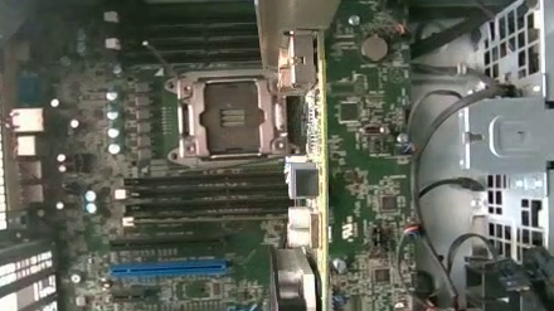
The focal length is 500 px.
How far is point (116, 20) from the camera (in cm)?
37.2
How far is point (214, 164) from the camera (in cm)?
38.9
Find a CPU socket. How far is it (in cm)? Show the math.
Pixel: (232, 118)
Endpoints: (179, 119), (284, 115)
Apparent size = √((284 − 179)² + (119 − 115)²) = 105 px
True size ≈ 8.2 cm
Depth = focal length × true size ÷ apparent size = 500 × 8.2 ÷ 105 = 39.0 cm
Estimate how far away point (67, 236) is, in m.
0.391
